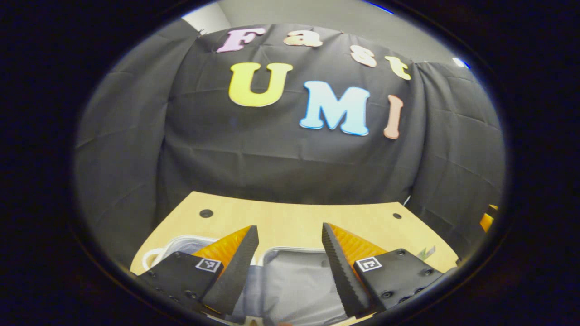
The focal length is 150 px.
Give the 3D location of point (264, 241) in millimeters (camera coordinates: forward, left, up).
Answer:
(485, 98, -334)

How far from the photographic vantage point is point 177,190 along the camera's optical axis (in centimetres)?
91.9

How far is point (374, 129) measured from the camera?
29.72 inches

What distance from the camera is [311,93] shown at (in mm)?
693

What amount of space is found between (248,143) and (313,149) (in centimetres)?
37.8

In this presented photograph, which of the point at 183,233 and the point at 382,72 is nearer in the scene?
the point at 183,233

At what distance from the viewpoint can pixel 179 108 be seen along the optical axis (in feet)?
2.307

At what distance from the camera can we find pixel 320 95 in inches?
27.37

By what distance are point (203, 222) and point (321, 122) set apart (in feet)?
2.677

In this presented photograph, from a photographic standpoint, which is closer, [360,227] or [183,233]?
[183,233]

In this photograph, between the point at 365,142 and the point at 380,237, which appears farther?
the point at 365,142

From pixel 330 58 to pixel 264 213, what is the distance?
1055 mm

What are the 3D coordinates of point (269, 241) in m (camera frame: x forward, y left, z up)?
(0.488, 0.079, -0.335)

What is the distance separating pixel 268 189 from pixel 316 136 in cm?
46.6

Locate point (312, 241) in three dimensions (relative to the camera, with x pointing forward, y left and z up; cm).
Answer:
(51.6, -9.1, -35.2)

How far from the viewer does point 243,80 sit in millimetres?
661

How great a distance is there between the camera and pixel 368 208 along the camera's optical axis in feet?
2.675

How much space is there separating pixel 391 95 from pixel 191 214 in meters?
1.368

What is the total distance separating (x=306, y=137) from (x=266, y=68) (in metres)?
0.525

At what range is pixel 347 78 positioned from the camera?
64.8 centimetres

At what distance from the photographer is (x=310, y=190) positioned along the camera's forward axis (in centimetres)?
89.5
